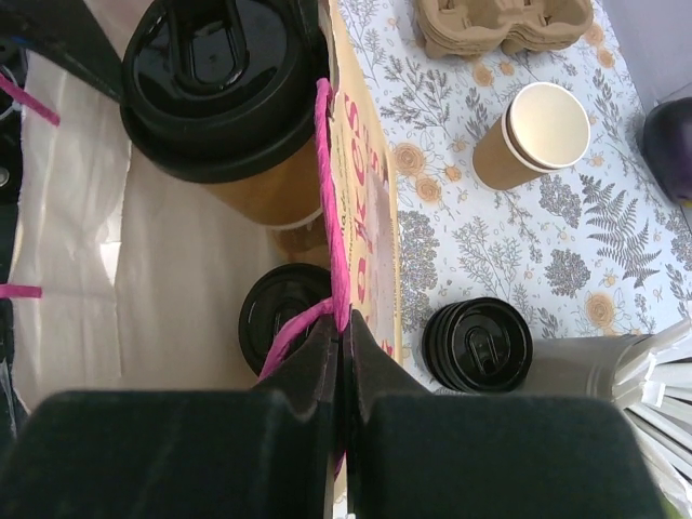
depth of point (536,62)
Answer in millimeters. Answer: 552 millimeters
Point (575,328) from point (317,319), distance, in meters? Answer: 0.453 meters
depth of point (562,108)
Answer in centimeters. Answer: 41.5 centimeters
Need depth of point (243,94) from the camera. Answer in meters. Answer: 0.149 meters
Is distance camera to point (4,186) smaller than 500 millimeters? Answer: yes
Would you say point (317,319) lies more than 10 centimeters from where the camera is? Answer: yes
